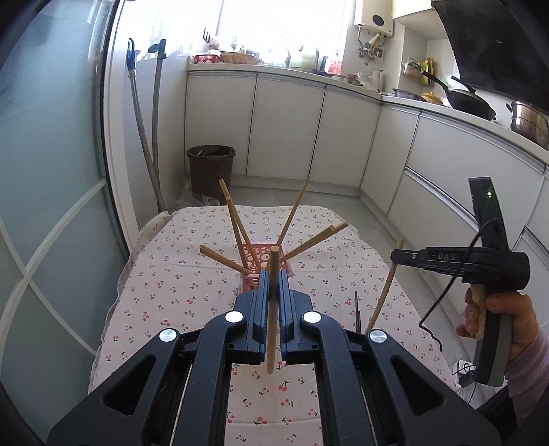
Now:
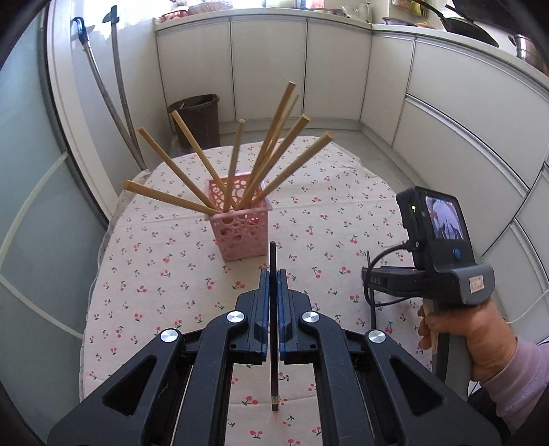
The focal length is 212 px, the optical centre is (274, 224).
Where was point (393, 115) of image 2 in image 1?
[391, 185]
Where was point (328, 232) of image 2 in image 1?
[328, 294]
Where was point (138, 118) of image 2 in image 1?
[160, 156]
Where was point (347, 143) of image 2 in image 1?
[346, 211]
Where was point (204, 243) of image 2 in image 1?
[225, 293]
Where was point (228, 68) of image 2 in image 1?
[247, 124]
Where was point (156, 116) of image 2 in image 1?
[173, 157]
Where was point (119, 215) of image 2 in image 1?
[139, 250]
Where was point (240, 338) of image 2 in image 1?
on the gripper
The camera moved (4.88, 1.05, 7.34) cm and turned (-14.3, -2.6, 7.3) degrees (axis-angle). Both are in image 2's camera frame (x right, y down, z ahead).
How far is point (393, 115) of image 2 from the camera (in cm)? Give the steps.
Match in image 1: (391, 185)
Lens distortion: too large to triangulate
Depth by eye ≈ 88.1 cm
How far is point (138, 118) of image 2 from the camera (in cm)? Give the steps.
Match in image 1: (160, 156)
Lens distortion: too large to triangulate
Depth by eye ≈ 67.4 cm
